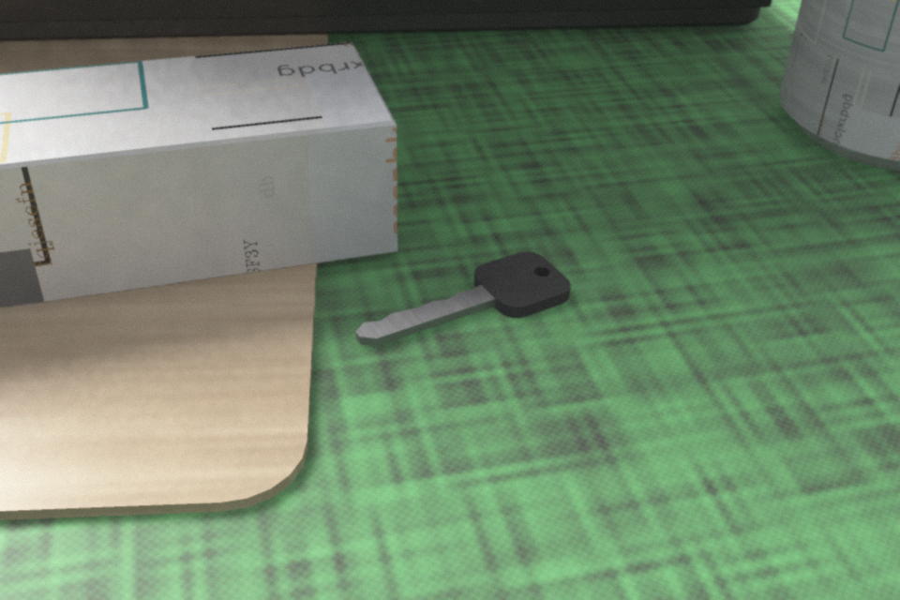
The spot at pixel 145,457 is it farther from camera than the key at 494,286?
no
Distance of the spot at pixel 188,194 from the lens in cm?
22.5 cm
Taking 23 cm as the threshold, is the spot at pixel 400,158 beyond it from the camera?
yes
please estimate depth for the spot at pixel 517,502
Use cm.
19.1 cm
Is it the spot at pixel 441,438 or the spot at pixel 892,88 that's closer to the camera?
the spot at pixel 441,438
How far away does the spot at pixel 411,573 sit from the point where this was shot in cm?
17.7 cm
